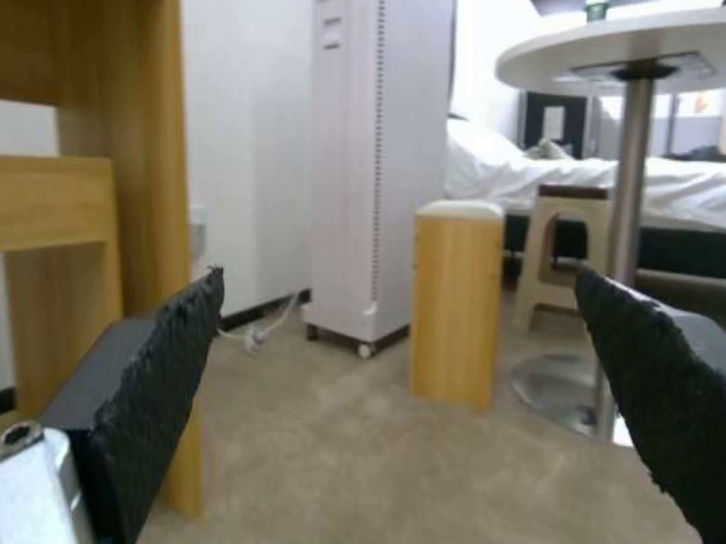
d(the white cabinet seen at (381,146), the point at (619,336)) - 133.7 centimeters.
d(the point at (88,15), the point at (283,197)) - 116.3 centimeters.
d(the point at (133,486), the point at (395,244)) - 147.2 centimeters.
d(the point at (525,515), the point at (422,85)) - 113.3 centimeters.
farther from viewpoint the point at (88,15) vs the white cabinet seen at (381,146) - The white cabinet seen at (381,146).
